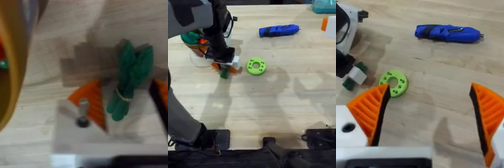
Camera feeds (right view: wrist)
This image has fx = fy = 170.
(1) Would you say the screwdriver at pixel [447, 32] is wider than 10 centimetres? Format: JSON
Solution: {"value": false}
(2) depth from camera for the screwdriver at pixel [447, 32]
Measure in cm. Format: JSON
Solution: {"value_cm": 52.9}
(3) How far back from the lens is the disc at pixel [394, 83]? Measure in cm. Format: JSON
Solution: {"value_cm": 54.7}
(4) Sanity check: how long is the screwdriver at pixel [447, 32] really? Measure in cm. Format: JSON
Solution: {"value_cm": 21.5}
